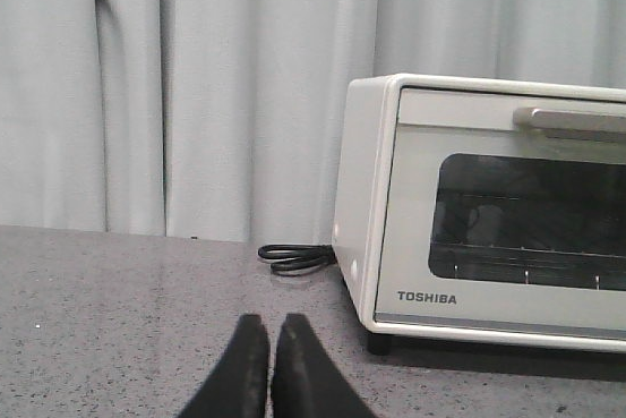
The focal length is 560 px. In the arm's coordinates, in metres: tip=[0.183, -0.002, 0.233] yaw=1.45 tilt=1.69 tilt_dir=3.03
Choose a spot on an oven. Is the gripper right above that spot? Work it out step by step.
Oven: pixel (499, 286)
Spot straight below the gripper: below the picture
Gap right in the picture ~ 0.168 m
Gap up in the picture ~ 0.255 m
Picture right, in the arm's axes = (cos(yaw), sin(yaw)) = (cos(1.45), sin(1.45)) = (0.121, 0.993)
Picture up, in the arm's axes = (-sin(yaw), cos(yaw)) = (-0.993, 0.121)
Move = gap right * picture right + gap up * picture up = 0.168 * (0.121, 0.993) + 0.255 * (-0.993, 0.121) = (-0.233, 0.198) m
Target = tip + move = (0.183, -0.002) + (-0.233, 0.198) = (-0.050, 0.196) m
Length of the move = sqrt((-0.233)**2 + 0.198**2) = 0.306 m
Lined up (within 0.02 m)? 0.306 >= 0.02, so no
